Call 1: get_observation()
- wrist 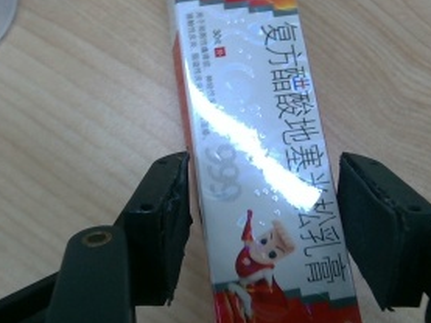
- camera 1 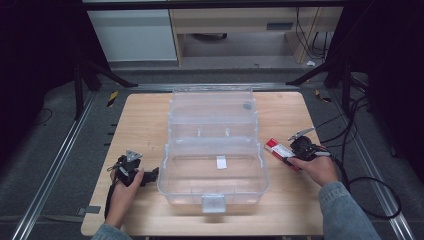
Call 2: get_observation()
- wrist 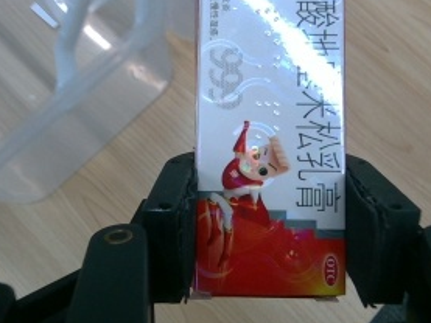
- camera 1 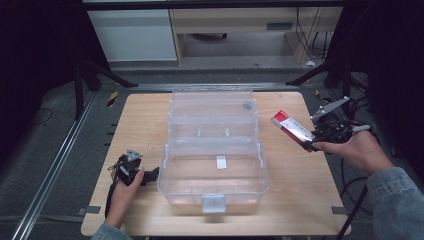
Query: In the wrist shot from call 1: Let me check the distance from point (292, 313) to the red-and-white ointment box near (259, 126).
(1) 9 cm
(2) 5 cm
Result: (2) 5 cm
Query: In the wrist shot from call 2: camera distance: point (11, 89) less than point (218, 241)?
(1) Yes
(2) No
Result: (2) No
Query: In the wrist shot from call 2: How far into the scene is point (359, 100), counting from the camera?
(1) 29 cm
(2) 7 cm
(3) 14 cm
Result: (1) 29 cm
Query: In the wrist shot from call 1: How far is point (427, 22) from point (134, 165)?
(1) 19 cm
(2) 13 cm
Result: (2) 13 cm
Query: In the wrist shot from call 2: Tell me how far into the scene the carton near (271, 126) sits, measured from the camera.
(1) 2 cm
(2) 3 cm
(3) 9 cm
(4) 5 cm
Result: (3) 9 cm
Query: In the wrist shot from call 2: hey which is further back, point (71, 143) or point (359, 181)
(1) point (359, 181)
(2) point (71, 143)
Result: (2) point (71, 143)
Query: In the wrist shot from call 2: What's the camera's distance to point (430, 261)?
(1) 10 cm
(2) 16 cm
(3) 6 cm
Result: (3) 6 cm
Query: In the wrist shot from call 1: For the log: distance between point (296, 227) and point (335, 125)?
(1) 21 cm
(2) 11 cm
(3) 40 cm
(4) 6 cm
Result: (4) 6 cm
